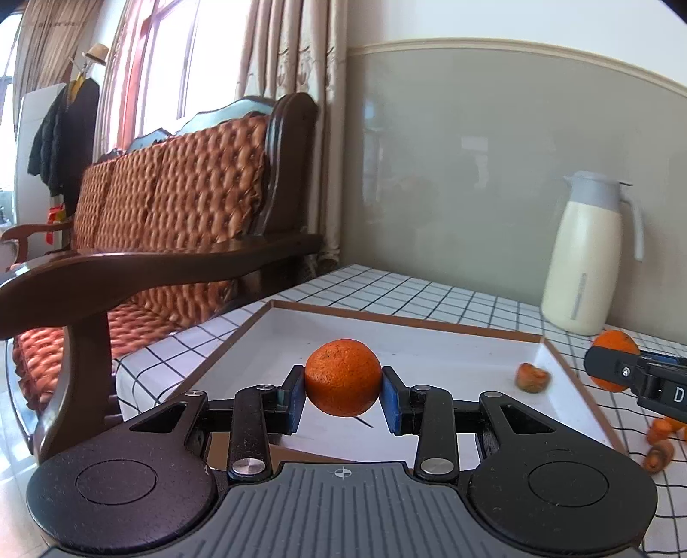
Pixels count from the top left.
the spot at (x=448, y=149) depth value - 60.1 cm
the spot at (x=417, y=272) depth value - 70.8 cm
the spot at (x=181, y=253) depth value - 41.2 cm
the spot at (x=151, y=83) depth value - 126.2 cm
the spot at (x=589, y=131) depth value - 43.1 cm
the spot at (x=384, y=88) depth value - 62.7 cm
